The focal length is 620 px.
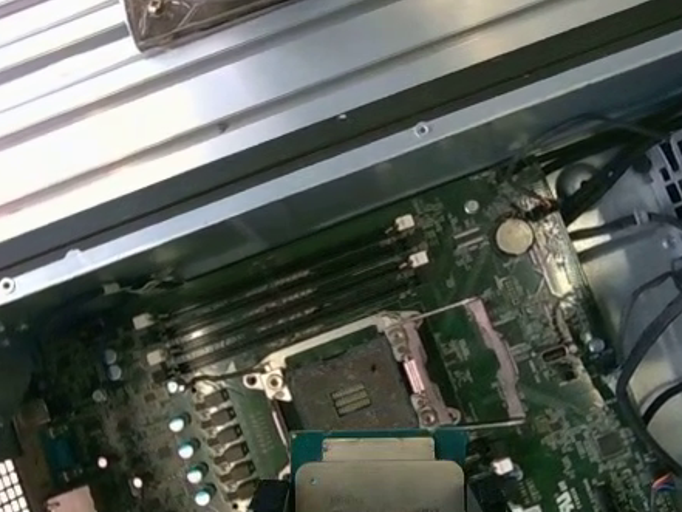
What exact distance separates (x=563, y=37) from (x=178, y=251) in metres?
0.179

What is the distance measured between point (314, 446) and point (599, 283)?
0.812ft

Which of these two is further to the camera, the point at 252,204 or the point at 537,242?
the point at 537,242

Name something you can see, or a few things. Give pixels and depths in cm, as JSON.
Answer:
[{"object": "cpu cover", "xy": [472, 358], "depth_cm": 33.1}]

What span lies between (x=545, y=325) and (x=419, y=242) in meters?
0.083

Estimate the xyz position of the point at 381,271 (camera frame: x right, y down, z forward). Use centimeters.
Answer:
(2.2, 0.8, 33.3)

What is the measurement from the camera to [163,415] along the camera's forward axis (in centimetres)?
33.1

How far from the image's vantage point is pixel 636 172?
13.98 inches

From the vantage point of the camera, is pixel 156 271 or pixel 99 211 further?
pixel 156 271

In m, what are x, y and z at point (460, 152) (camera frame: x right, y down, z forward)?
(0.054, -0.047, 0.278)

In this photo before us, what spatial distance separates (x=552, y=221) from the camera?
337mm

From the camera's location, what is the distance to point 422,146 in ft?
0.634

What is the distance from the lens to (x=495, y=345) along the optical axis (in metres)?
0.330

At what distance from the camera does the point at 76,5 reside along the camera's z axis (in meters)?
0.380

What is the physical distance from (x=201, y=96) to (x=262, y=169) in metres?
0.204

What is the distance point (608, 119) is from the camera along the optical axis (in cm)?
31.1

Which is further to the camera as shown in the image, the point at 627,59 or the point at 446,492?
the point at 627,59

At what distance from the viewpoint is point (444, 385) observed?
12.97 inches
